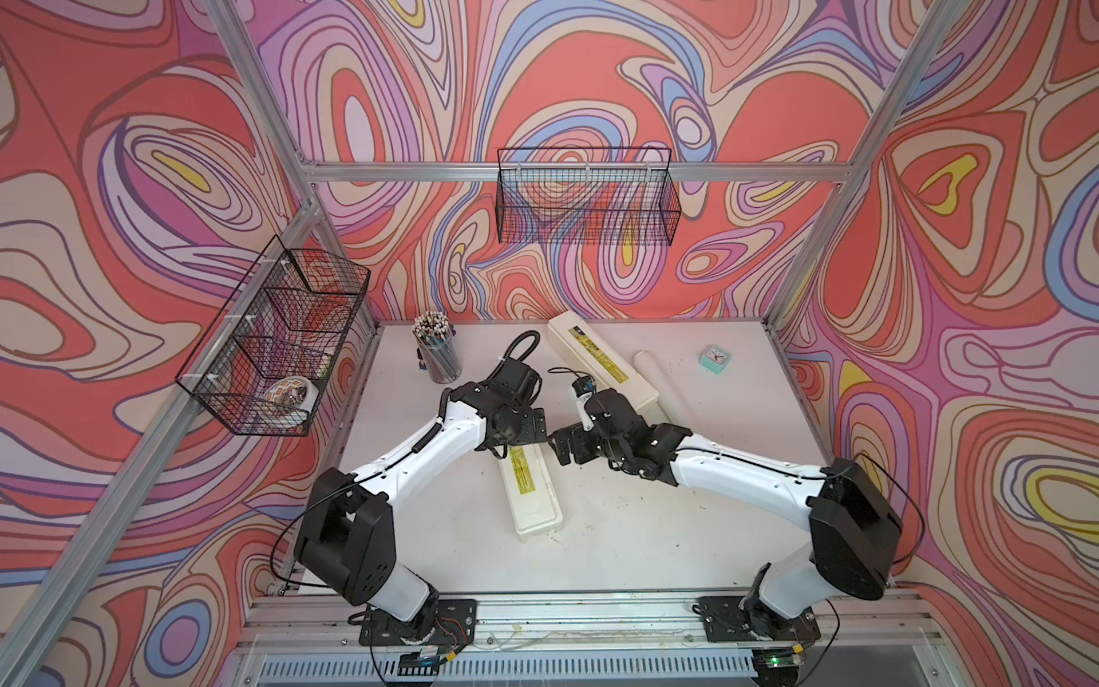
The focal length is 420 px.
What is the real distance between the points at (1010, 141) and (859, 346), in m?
0.416
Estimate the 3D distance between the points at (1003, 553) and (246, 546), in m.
1.235
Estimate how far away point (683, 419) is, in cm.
99.7
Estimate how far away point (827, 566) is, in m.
0.460
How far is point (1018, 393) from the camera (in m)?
0.598
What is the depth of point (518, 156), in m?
0.908
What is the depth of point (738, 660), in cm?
71.8
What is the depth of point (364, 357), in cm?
119.6
